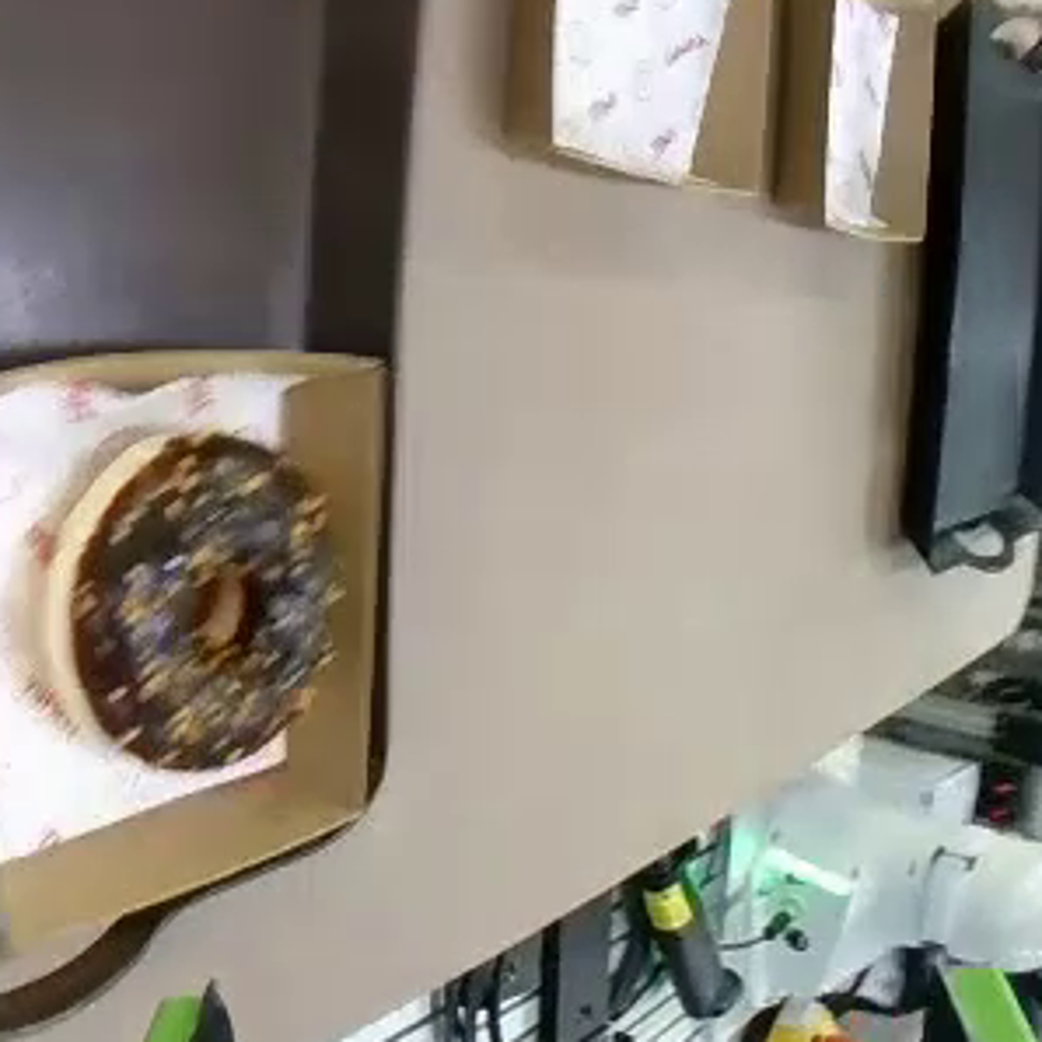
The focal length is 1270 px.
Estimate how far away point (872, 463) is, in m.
0.752
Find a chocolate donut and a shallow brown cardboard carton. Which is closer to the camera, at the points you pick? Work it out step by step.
Chocolate donut: at (194, 585), depth ≈ 32.2 cm
Shallow brown cardboard carton: at (225, 830), depth ≈ 36.1 cm
Compare the depths: 32.2 < 36.1
Answer: chocolate donut
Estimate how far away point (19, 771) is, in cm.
28.8
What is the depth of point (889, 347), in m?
0.747
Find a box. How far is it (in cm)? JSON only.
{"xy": [732, 138], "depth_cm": 54.8}
